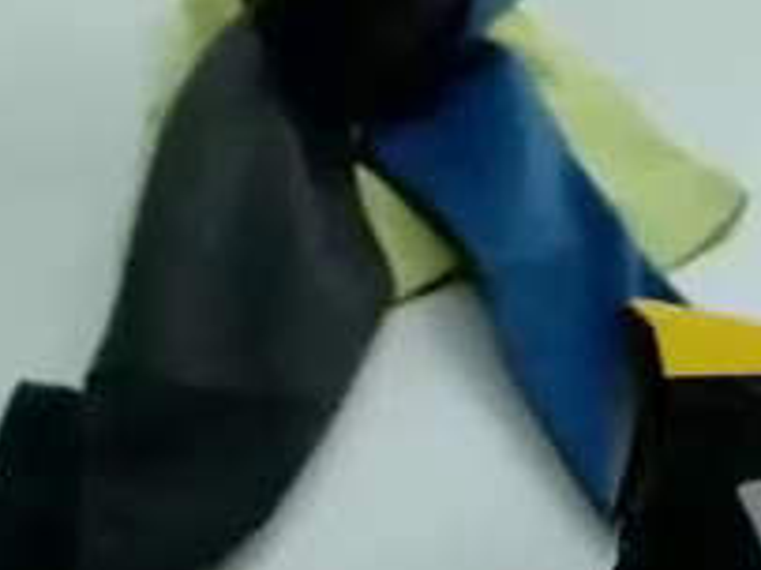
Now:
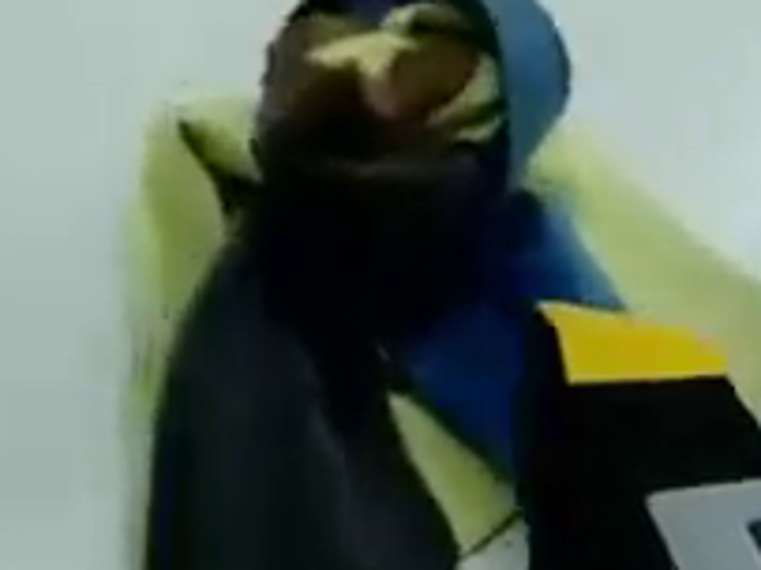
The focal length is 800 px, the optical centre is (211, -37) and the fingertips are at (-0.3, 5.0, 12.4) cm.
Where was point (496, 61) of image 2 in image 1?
out of view
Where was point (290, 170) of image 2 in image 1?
out of view
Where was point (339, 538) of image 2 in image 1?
[294, 265]
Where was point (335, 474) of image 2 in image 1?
[300, 215]
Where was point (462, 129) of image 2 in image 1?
out of view
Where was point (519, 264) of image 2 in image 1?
[480, 99]
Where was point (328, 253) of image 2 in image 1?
[323, 35]
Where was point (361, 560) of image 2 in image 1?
[311, 286]
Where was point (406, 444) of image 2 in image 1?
[365, 206]
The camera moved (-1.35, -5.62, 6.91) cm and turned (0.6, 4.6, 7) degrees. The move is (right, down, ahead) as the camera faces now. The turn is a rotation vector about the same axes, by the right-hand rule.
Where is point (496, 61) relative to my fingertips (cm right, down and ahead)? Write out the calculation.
Match in image 1: out of view, so can't triangulate
Depth by eye ≈ 23.4 cm
Right of the camera ≈ 8.8 cm
Down from the camera ≈ 3.0 cm
Offset = (right, down, depth) - fingertips = (8.8, 3.0, 23.4) - (-0.3, 5.0, 12.4) = (9.1, -2.0, 11.0) cm
Would the fingertips close on that exact spot? no
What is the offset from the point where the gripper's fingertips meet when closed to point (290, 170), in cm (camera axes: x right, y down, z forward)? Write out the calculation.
Match in image 1: out of view, so can't triangulate
Depth by eye ≈ 20.8 cm
Right of the camera = (x - centre x) * depth / focal length = (290 - 211) * 20.8 / 800 = 2.1 cm
Down from the camera = (y - centre y) * depth / focal length = (170 - (-37)) * 20.8 / 800 = 5.4 cm
Offset = (right, down, depth) - fingertips = (2.1, 5.4, 20.8) - (-0.3, 5.0, 12.4) = (2.4, 0.4, 8.4) cm
Would the fingertips close on that exact spot? no
